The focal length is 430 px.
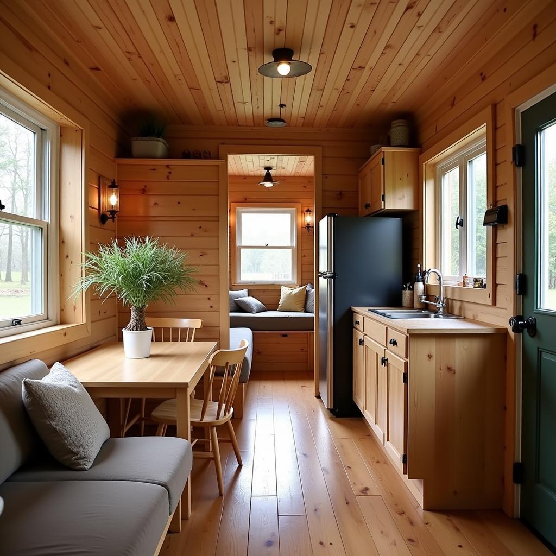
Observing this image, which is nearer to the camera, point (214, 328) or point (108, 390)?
point (108, 390)

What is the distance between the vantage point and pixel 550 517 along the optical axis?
1.99m

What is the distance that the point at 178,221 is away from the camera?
3869mm

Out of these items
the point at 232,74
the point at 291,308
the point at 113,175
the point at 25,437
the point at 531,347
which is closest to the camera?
the point at 25,437

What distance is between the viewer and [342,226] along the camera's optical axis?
12.0 ft

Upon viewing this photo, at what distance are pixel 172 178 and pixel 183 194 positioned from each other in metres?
0.17

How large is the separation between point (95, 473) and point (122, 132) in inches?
122

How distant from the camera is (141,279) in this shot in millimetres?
2570

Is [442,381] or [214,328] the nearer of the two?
[442,381]

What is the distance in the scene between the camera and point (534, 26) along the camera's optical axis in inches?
83.3

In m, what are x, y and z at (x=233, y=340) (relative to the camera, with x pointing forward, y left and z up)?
(4.49, 0.46, -0.64)

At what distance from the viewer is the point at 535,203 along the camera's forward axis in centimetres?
210

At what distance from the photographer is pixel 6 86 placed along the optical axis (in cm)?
219

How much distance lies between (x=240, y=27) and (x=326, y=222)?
5.67ft

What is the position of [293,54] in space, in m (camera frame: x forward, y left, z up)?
(2.75, -0.10, 1.41)

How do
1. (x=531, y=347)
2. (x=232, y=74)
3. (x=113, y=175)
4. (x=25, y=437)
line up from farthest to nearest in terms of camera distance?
(x=113, y=175), (x=232, y=74), (x=531, y=347), (x=25, y=437)

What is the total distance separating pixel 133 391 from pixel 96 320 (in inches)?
49.8

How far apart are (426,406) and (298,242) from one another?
4.36 m

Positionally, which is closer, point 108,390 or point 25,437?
point 25,437

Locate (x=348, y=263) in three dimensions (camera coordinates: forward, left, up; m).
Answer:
(3.68, -0.60, 0.12)

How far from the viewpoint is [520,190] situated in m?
2.21

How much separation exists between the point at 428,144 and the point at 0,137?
2961mm

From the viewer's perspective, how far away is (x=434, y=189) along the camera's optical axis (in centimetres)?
355
